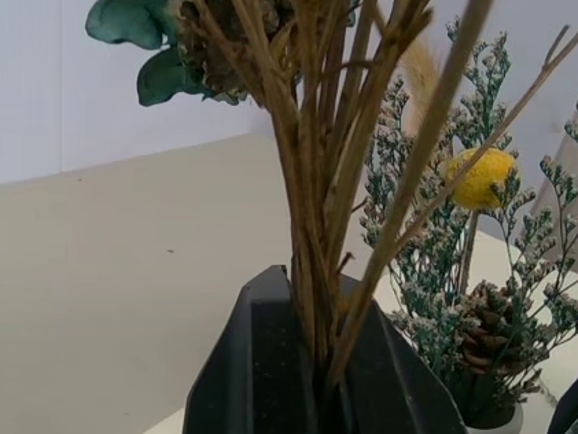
the point at (451, 431) vs the point at (186, 65), which is further away
the point at (186, 65)
Could you figure out which of the point at (146, 7) and the point at (471, 109) is farther away?
the point at (471, 109)
distance camera the point at (316, 348)
Give it in centimetres. A rough figure will do.
7cm
